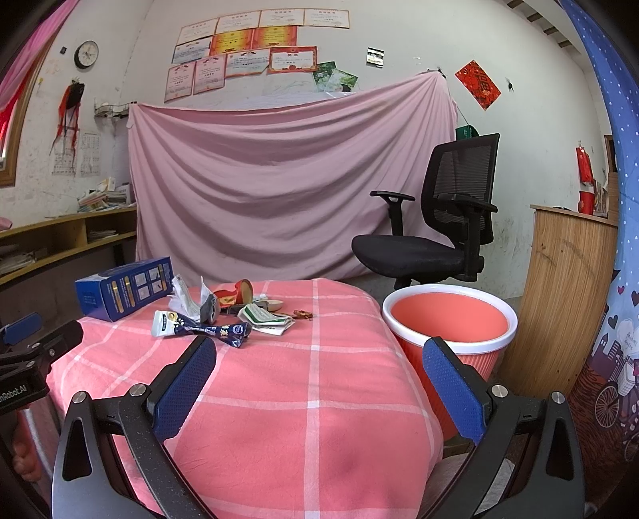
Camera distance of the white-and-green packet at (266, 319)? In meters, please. 0.328 m.
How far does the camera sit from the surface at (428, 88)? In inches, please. 41.2 in.
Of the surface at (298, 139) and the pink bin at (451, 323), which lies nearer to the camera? The pink bin at (451, 323).
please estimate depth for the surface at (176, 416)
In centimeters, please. 6.3 cm.
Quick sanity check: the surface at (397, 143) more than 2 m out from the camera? No.
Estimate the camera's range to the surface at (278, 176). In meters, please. 1.149 m.
